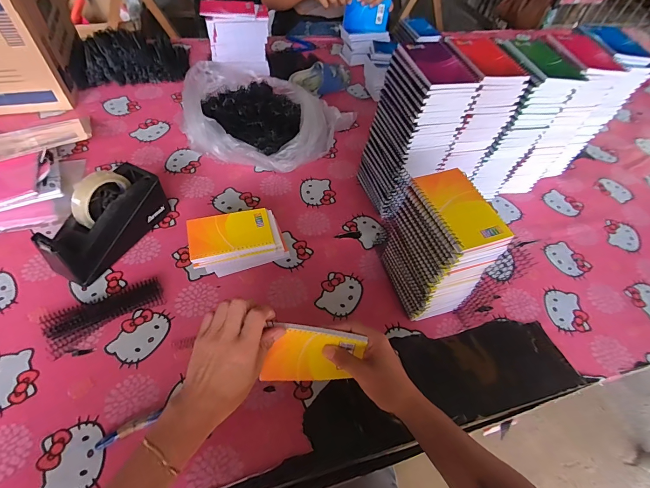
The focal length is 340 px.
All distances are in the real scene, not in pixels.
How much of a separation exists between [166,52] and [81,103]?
273mm

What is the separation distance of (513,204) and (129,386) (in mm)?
816

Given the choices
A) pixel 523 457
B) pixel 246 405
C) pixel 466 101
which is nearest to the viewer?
pixel 246 405

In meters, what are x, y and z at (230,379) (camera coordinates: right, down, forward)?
(-0.098, 0.140, 0.352)

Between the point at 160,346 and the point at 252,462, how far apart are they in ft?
0.698

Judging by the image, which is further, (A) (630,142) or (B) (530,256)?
(A) (630,142)

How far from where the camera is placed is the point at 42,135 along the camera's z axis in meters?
0.798

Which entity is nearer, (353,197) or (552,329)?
(552,329)

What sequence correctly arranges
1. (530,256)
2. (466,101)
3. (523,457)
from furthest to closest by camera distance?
(523,457)
(530,256)
(466,101)

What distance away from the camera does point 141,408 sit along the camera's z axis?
18.17 inches

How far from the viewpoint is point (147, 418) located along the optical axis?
0.441 metres

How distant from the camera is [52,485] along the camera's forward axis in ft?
1.333

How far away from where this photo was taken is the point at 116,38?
89.5cm

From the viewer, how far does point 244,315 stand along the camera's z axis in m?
0.379

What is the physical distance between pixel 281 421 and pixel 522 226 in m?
0.641

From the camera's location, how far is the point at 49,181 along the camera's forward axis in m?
0.669

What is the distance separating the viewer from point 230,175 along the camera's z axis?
74.5cm

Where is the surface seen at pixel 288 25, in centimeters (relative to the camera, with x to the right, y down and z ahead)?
(-13.7, -82.6, 128.4)

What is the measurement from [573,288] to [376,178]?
439 mm

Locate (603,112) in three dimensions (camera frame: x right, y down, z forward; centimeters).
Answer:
(54.7, -25.8, 66.7)

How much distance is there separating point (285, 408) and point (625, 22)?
2422 millimetres

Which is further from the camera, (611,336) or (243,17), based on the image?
(243,17)

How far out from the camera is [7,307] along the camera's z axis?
0.530 meters
